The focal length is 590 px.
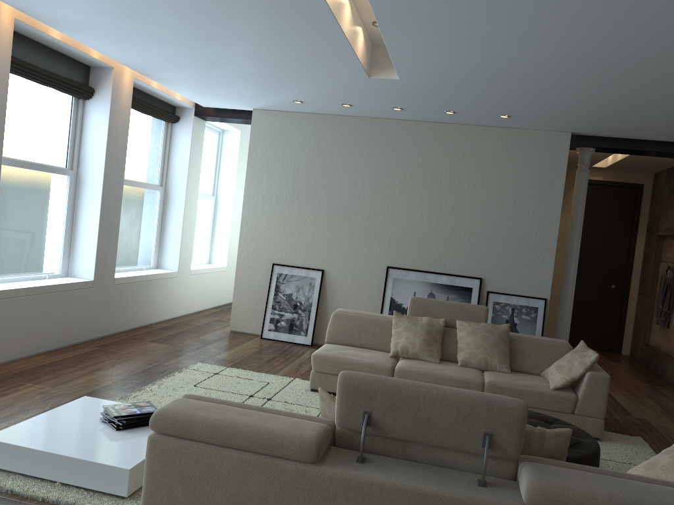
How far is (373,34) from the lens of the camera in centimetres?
523

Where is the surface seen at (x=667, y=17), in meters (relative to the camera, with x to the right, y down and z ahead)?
(1.94, -1.38, 3.44)

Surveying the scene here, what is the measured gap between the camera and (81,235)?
21.3 feet

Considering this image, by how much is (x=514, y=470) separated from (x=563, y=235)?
801 centimetres

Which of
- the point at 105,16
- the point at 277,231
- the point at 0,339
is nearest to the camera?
the point at 105,16

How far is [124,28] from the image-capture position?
16.0 feet

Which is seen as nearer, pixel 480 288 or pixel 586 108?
pixel 586 108

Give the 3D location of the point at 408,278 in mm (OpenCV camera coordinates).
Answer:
(895, 333, 7380)

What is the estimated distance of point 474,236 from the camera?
7240mm

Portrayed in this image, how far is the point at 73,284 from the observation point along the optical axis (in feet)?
20.1

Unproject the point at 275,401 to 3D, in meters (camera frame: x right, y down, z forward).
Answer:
(-0.53, 1.27, 5.01)

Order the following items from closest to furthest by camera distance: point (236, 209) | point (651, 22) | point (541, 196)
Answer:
point (651, 22) → point (541, 196) → point (236, 209)

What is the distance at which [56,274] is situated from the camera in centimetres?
634

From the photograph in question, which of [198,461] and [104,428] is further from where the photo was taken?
[104,428]

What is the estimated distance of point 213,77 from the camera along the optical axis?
6256 mm

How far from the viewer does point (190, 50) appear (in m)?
5.32

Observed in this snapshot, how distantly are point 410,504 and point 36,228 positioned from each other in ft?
16.8

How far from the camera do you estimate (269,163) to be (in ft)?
25.5

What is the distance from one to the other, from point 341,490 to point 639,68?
385 cm

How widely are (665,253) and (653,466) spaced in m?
7.09

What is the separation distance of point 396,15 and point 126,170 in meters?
4.74

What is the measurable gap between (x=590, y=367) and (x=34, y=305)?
5089 millimetres
